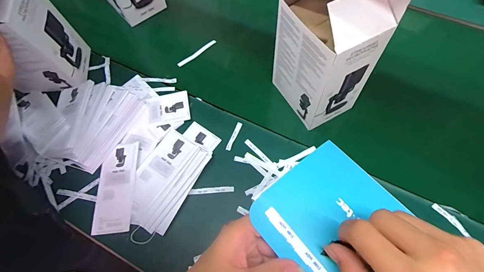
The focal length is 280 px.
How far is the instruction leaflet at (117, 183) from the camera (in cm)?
54.9
